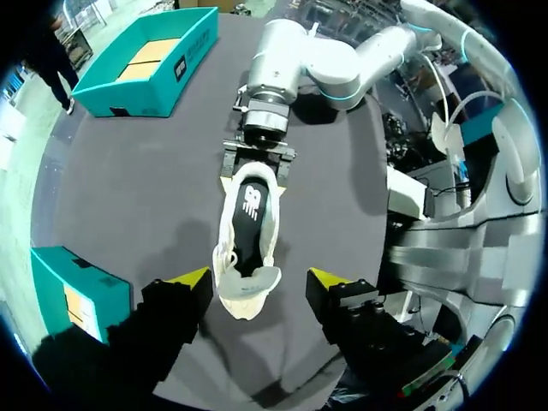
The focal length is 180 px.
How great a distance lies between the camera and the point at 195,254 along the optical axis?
0.34m

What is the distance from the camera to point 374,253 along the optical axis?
0.41 m

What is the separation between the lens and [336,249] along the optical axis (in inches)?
15.40

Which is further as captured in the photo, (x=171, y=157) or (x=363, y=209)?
(x=363, y=209)

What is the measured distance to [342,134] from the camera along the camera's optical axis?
1.423 feet

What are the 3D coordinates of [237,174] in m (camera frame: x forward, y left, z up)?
(0.272, 0.046, 0.047)

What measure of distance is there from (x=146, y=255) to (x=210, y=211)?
0.576 feet

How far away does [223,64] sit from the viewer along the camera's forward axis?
396 mm

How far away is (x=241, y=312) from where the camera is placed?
28.1 cm

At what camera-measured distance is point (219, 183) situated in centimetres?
36.2

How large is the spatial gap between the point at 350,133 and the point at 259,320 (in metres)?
0.53

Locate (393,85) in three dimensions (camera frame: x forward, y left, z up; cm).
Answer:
(159.6, -170.1, 161.9)

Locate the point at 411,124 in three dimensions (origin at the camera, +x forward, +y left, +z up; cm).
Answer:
(152.9, -175.7, 98.2)

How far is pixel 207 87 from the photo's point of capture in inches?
14.97

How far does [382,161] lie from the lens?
0.45 m

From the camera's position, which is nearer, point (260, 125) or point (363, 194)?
point (260, 125)

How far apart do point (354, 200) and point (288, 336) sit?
1.206 feet

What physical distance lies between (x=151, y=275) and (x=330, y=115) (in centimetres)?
59.6

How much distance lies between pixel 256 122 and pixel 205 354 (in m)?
0.49

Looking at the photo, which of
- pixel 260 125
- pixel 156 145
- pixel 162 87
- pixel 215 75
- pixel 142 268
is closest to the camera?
pixel 260 125

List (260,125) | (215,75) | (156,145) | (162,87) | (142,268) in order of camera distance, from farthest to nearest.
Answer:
1. (215,75)
2. (156,145)
3. (142,268)
4. (162,87)
5. (260,125)

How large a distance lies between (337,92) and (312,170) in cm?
18.7

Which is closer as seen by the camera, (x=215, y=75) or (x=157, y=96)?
(x=157, y=96)
